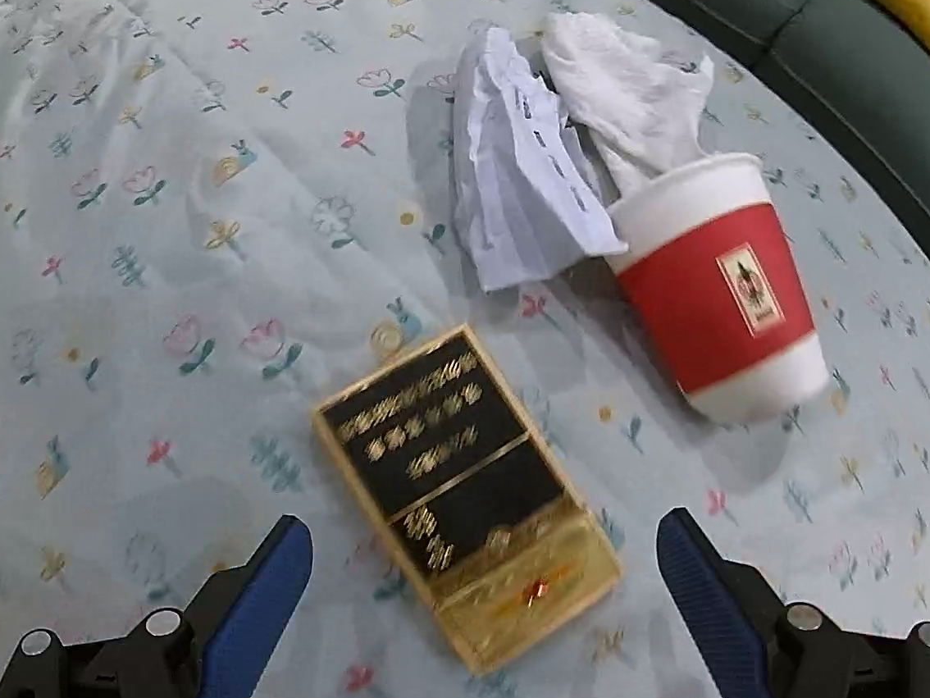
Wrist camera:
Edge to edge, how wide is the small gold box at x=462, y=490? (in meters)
~0.055 meters
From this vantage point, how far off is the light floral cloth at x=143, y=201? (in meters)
~0.159 meters
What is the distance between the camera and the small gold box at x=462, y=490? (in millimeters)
~142 millimeters
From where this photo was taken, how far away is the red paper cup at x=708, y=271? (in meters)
~0.144 meters
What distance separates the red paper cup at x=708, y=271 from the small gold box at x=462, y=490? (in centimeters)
~10.0 centimeters
